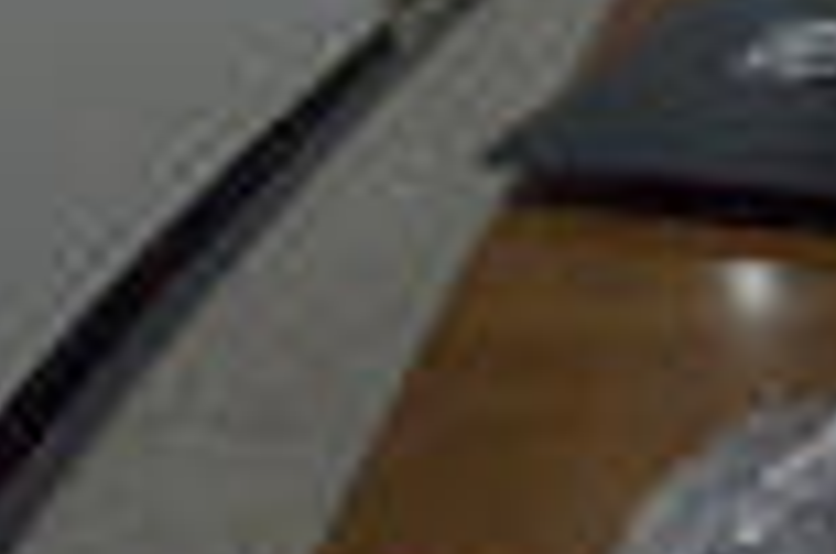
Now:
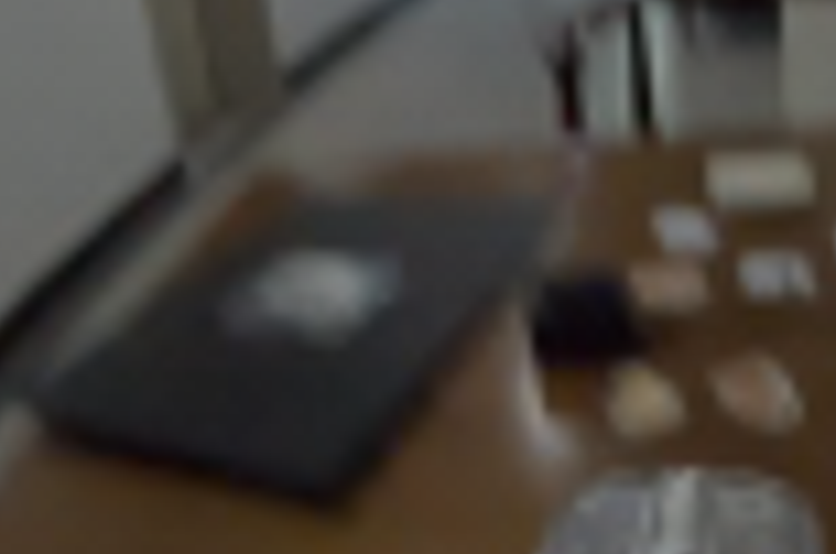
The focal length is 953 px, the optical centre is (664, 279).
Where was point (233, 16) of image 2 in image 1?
out of view
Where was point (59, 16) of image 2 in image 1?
out of view
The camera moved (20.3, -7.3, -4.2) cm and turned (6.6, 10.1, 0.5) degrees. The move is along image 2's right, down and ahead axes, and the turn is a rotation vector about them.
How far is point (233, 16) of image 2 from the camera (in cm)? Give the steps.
Same point in image 1: out of view, so can't triangulate
Depth ≈ 341.7 cm
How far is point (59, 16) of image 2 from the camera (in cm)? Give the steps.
Same point in image 1: out of view, so can't triangulate
Depth ≈ 218.3 cm
